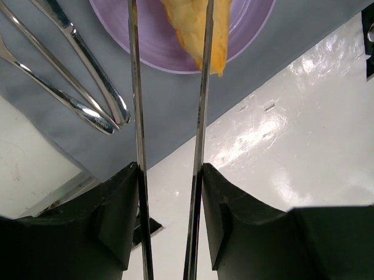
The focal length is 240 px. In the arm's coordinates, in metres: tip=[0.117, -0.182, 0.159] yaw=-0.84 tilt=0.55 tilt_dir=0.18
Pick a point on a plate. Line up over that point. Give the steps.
Plate: at (152, 48)
Spot straight below the gripper: (134, 104)
Gap right in the picture: about 0.023 m
Gap up in the picture: about 0.061 m
Picture right, in the arm's axes = (cos(yaw), sin(yaw)) = (cos(-0.84), sin(-0.84)) = (0.667, -0.745)
Picture up, in the arm's axes = (-sin(yaw), cos(yaw)) = (0.745, 0.667)
Move = gap right * picture right + gap up * picture up = 0.023 * (0.667, -0.745) + 0.061 * (0.745, 0.667) = (0.061, 0.024) m
Target = tip + move = (0.117, -0.182) + (0.061, 0.024) = (0.178, -0.158) m
Length of the move = sqrt(0.061^2 + 0.024^2) = 0.066 m
Lined up to begin with (within 0.02 m)? 0.066 >= 0.02, so no
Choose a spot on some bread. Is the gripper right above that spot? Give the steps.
Bread: at (192, 21)
Spot straight below the gripper: (134, 104)
Gap right in the picture: about 0.050 m
Gap up in the picture: about 0.086 m
Picture right, in the arm's axes = (cos(yaw), sin(yaw)) = (cos(-0.84), sin(-0.84)) = (0.667, -0.745)
Picture up, in the arm's axes = (-sin(yaw), cos(yaw)) = (0.745, 0.667)
Move = gap right * picture right + gap up * picture up = 0.050 * (0.667, -0.745) + 0.086 * (0.745, 0.667) = (0.097, 0.020) m
Target = tip + move = (0.117, -0.182) + (0.097, 0.020) = (0.214, -0.162) m
Length of the move = sqrt(0.097^2 + 0.020^2) = 0.099 m
Lined up (within 0.02 m)? 0.099 >= 0.02, so no
